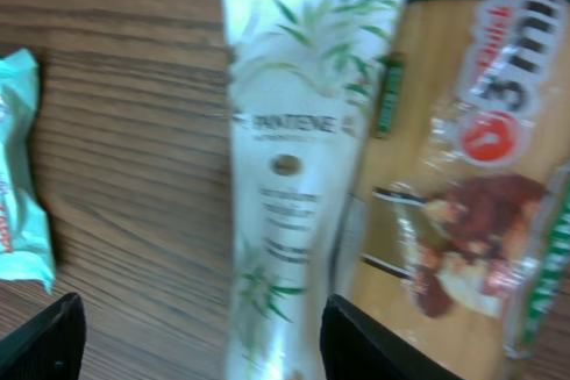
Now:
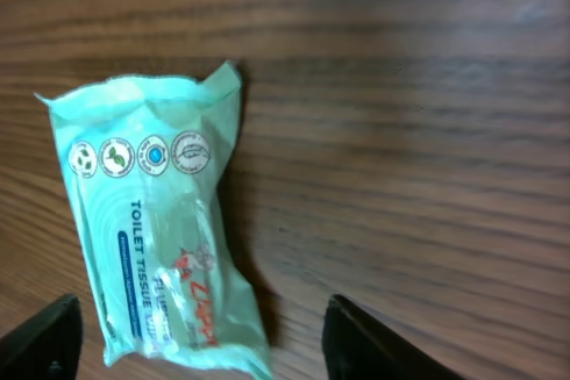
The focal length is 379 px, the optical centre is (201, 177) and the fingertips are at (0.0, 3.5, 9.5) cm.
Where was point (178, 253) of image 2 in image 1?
out of view
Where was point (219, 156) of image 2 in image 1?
[17, 113]
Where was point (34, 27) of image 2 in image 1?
out of view
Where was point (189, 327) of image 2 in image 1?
out of view
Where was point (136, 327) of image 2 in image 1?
out of view
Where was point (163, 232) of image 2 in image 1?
out of view
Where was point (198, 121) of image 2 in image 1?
out of view
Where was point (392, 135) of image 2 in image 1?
[136, 109]
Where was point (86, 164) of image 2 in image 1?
out of view
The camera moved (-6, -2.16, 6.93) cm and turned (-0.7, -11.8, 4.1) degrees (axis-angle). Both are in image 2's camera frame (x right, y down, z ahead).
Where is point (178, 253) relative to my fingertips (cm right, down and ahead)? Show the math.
Match in image 1: out of view, so can't triangulate
Estimated depth: about 13.4 cm
Right of the camera = (x - centre x) * depth / focal length = (178 - 201) * 13.4 / 379 = -0.8 cm
Down from the camera = (y - centre y) * depth / focal length = (253 - 177) * 13.4 / 379 = 2.7 cm
Offset = (right, down, depth) - fingertips = (-0.8, 2.7, 13.4) - (0.0, 3.5, 9.5) = (-0.8, -0.8, 3.9) cm
Between the fingers? no
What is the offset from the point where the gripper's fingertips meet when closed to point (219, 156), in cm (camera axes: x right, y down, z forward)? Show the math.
Match in image 1: (17, 113)
Lens distortion: small
Corrected for the turn = (17, 113) rotated by (0.7, 11.8, -4.1) degrees = (102, 123)
Disparity in x = 102 - 219 = -117 px
Pixels from centre = 102 - 201 = -99 px
Depth = (focal length * move right - pixels from centre * move ahead) / disparity = (379 * (-6) - (-99) * 6.93) / (-117) = (-2274 - (-686.07)) / (-117) = -1587.93 / (-117) = 13.6 cm
Right of the camera = (x - centre x) * depth / focal length = (219 - 201) * 13.6 / 379 = 0.6 cm
Down from the camera = (y - centre y) * depth / focal length = (156 - 177) * 13.6 / 379 = -0.8 cm
Offset = (right, down, depth) - fingertips = (0.6, -0.8, 13.6) - (0.0, 3.5, 9.5) = (0.6, -4.3, 4.1) cm
Between the fingers? no
